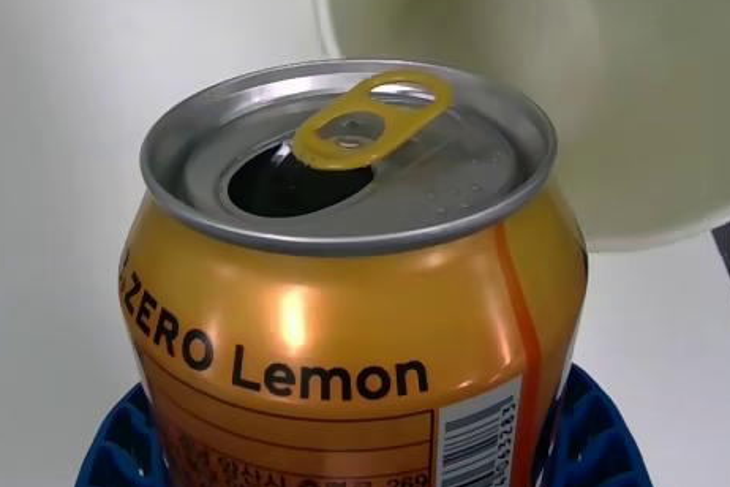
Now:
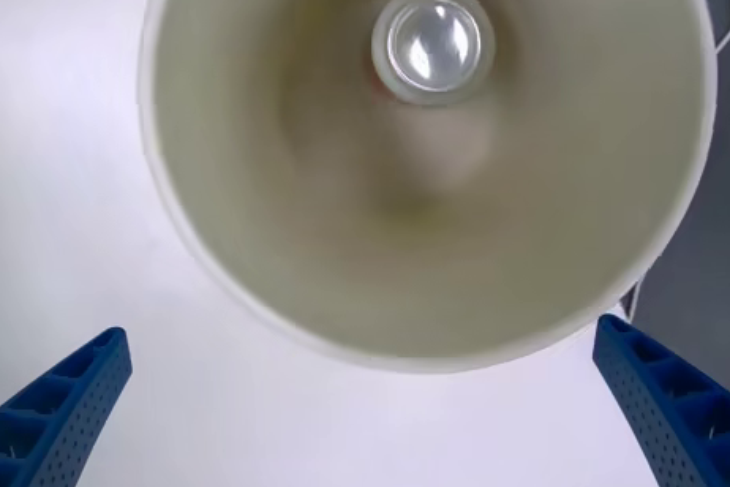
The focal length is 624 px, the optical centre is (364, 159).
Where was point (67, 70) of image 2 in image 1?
[202, 10]
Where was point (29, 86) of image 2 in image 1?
[166, 22]
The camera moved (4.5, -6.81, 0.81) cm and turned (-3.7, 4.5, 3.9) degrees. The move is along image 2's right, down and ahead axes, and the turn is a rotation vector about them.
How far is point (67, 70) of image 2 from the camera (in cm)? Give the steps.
In image 1: (202, 10)
Lens distortion: small
Corrected for the turn = (202, 10) rotated by (3.7, -4.5, -3.9) degrees = (133, -24)
Parallax in y = -24 - 70 = -94 px
Pixels from centre = -24 - 159 = -183 px
Depth = (focal length * move down - pixels from centre * move ahead) / parallax = (624 * (-6.81) - (-183) * 0.81) / (-94) = (-4249.44 - (-148.23)) / (-94) = -4101.21 / (-94) = 43.6 cm
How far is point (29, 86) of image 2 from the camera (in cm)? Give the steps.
In image 1: (166, 22)
Lens distortion: small
Corrected for the turn = (166, 22) rotated by (3.7, -4.5, -3.9) degrees = (96, -9)
Parallax in y = -9 - 86 = -95 px
Pixels from centre = -9 - 159 = -168 px
Depth = (focal length * move down - pixels from centre * move ahead) / parallax = (624 * (-6.81) - (-168) * 0.81) / (-95) = (-4249.44 - (-136.08)) / (-95) = -4113.36 / (-95) = 43.3 cm
